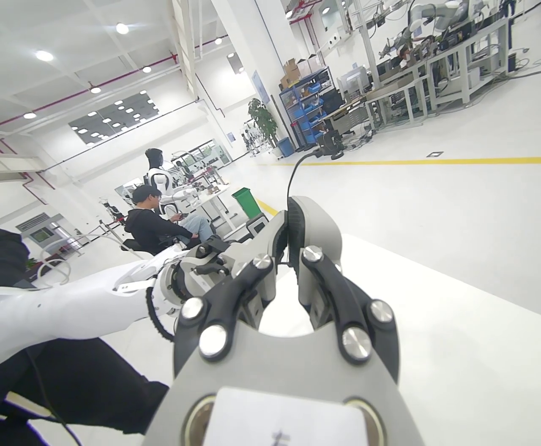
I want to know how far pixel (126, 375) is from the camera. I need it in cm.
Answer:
64.4 centimetres
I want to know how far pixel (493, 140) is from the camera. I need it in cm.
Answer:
180.9 centimetres
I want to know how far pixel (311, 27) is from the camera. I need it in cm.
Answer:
557.3 centimetres
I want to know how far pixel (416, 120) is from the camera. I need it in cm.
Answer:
313.3 centimetres
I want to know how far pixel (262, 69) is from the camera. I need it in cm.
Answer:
423.9 centimetres
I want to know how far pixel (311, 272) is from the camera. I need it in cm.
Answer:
8.6 centimetres
